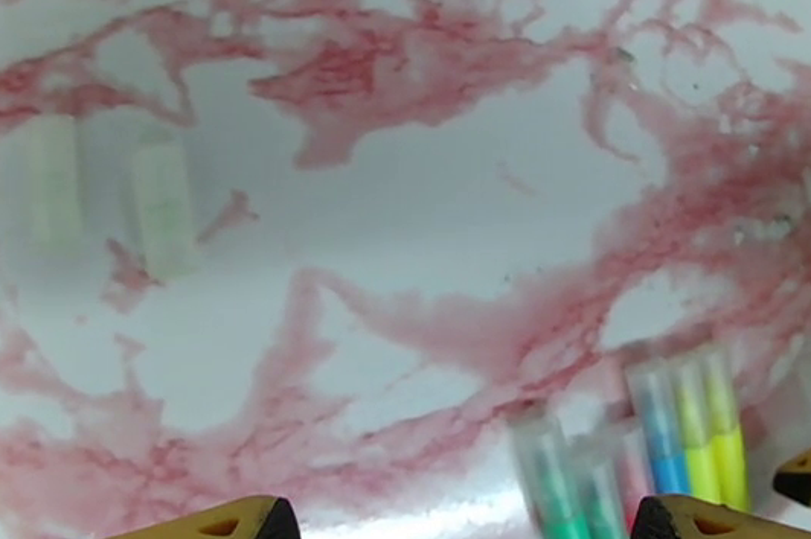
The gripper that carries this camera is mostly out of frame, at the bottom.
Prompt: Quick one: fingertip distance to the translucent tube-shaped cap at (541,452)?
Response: About 4.9 inches.

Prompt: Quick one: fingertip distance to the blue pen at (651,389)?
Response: About 5.6 inches.

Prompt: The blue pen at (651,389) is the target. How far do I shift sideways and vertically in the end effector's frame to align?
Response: Right: 2.5 inches, down: 2.8 inches.

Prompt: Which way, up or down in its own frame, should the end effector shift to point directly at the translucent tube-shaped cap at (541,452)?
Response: Down.

